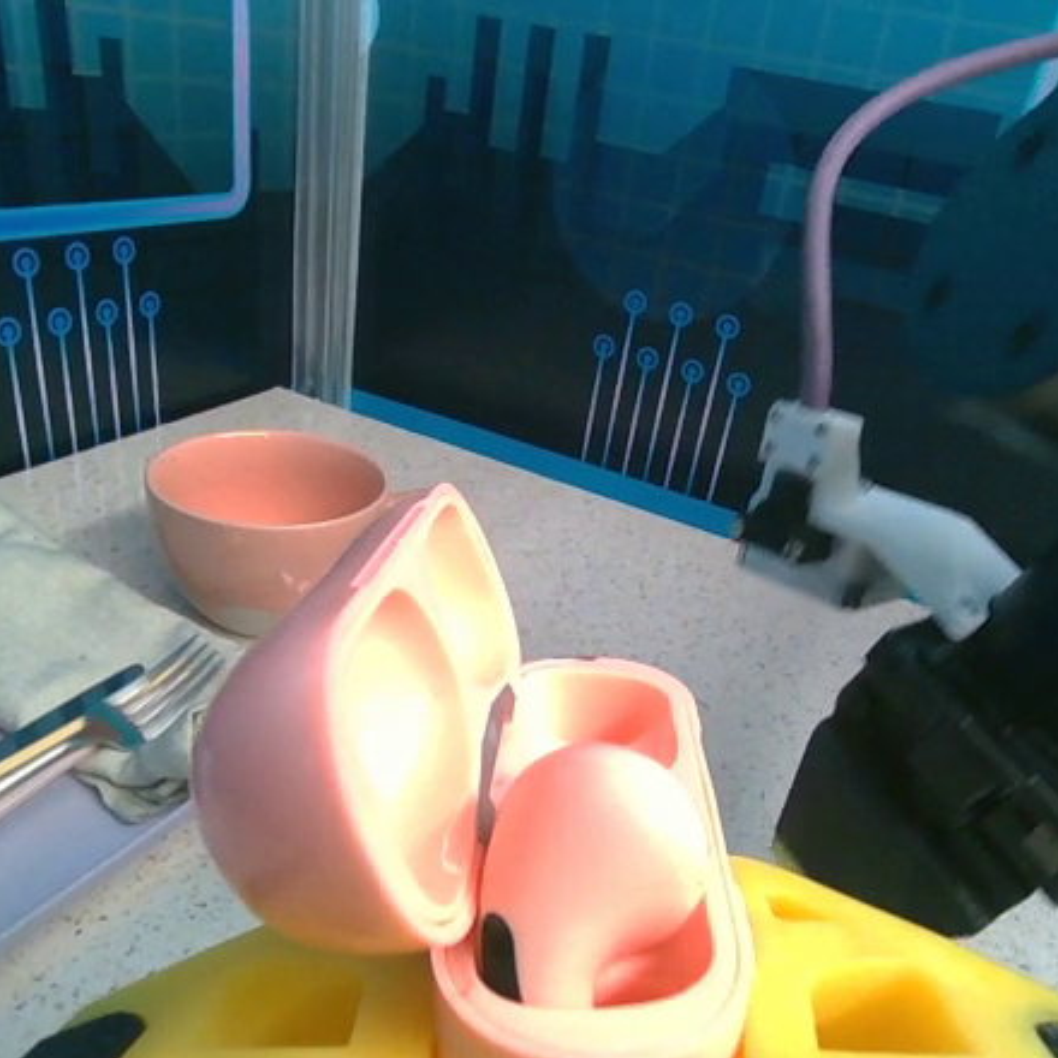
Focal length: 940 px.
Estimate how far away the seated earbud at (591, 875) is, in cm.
6.3
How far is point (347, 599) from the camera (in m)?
0.064
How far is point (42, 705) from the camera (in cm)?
38.4
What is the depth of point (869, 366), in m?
0.648
